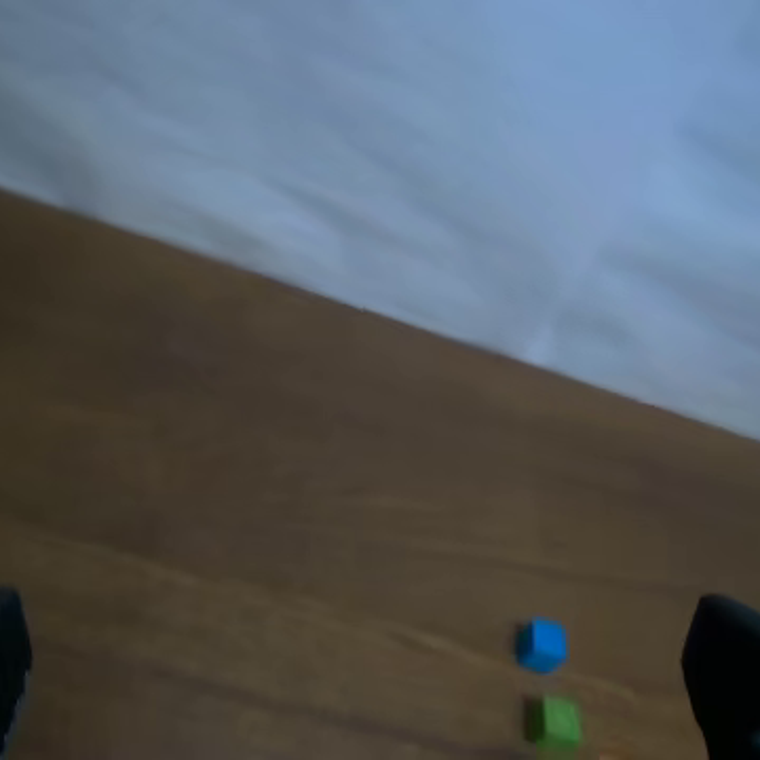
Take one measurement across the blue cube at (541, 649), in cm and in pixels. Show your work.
Actual span ≈ 3.9 cm
Endpoints: (541, 619), (541, 672)
Span in the image = 672 − 619 = 53 px
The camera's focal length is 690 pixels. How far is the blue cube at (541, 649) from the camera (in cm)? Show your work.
Distance from the camera = focal length × actual span ÷ span in the image = 690 × 3.9 ÷ 53 = 50.8 cm
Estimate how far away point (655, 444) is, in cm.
78.7
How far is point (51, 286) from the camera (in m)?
0.650
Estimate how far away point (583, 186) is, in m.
0.677
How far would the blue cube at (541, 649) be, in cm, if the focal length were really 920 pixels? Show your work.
Distance from the camera = focal length × actual span ÷ span in the image = 920 × 3.9 ÷ 53 = 67.7 cm
